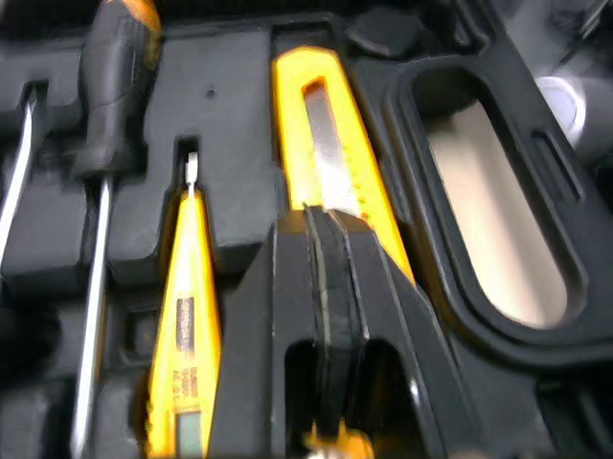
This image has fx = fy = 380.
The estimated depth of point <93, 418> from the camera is 8.4 centimeters.
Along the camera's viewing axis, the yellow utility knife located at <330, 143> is 11.4 centimeters out.
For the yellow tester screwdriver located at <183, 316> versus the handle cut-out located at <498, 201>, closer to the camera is the yellow tester screwdriver.
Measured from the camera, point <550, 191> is 11.1 centimeters away.
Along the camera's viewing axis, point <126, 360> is 9.6 centimeters out.
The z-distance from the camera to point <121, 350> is 9.7 centimeters.
